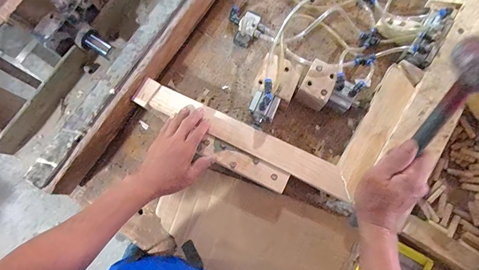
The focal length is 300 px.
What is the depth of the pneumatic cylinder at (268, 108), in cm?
61.8
